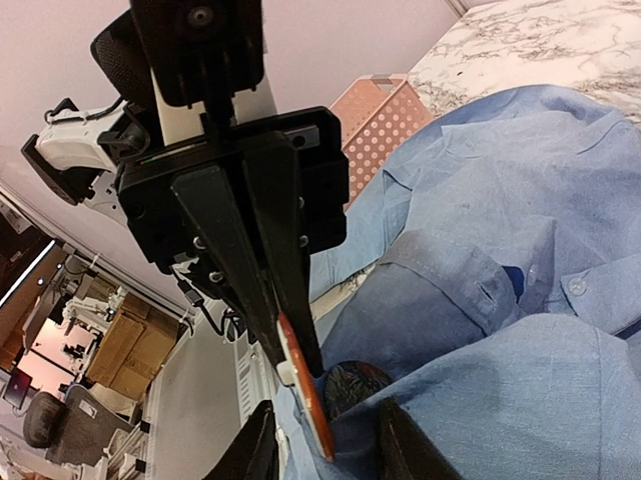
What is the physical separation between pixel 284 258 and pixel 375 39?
0.723m

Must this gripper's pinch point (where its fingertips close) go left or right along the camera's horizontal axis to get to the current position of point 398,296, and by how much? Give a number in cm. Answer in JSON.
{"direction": "right", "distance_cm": 3.1}

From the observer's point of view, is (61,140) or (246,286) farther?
(61,140)

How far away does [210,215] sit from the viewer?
108 millimetres

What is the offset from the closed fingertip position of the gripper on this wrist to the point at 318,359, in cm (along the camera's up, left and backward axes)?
(1.8, 0.2, 0.0)

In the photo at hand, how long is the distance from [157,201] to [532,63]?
1.568 feet

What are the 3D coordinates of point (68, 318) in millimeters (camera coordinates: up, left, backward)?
(-323, 1019, -1089)

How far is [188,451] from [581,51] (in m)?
0.830

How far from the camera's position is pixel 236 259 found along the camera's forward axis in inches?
4.05

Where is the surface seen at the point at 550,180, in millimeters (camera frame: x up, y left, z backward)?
(45, -178, -224)

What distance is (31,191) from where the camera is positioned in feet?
1.919

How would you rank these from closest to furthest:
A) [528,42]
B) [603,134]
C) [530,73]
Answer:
1. [603,134]
2. [530,73]
3. [528,42]

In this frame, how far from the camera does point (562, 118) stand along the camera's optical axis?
0.862ft

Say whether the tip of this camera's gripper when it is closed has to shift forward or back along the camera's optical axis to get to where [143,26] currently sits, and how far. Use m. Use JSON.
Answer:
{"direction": "back", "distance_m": 0.022}

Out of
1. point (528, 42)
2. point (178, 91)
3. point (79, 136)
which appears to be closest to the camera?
point (178, 91)

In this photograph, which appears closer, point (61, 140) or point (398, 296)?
point (398, 296)

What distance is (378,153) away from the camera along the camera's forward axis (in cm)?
45.3

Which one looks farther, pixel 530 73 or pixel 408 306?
pixel 530 73

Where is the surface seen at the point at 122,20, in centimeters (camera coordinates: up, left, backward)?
(11.0, 10.0, -12.7)

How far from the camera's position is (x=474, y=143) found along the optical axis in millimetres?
323

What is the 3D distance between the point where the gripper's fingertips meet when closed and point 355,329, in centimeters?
5.0

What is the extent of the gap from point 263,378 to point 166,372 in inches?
18.67

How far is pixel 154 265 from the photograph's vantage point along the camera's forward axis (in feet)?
2.421

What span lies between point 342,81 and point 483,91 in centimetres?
34.8

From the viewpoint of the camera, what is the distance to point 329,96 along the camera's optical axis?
27.13 inches

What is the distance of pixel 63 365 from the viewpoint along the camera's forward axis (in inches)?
118.91
